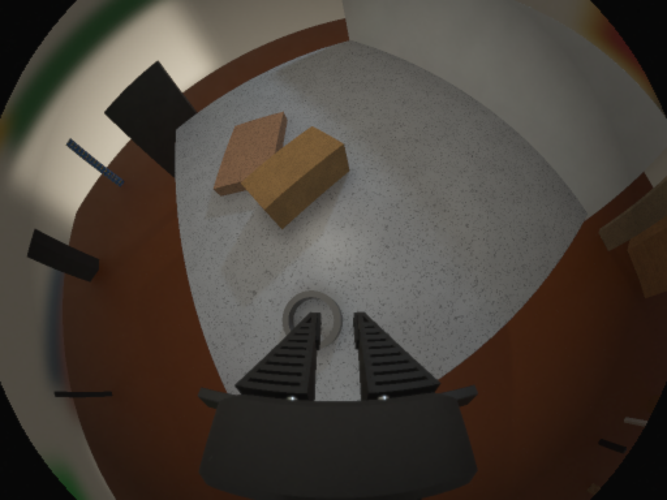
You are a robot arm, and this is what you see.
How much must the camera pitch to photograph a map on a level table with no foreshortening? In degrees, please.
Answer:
22 degrees
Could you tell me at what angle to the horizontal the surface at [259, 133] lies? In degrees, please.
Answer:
0 degrees
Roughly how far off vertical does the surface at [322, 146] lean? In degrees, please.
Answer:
90 degrees
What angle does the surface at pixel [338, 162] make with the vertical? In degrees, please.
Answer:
0 degrees
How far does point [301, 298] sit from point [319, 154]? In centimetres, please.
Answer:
25.6 centimeters
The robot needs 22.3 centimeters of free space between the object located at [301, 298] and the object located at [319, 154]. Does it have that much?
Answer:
nope
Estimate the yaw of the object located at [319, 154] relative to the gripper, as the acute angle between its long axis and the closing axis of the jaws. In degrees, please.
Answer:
42 degrees
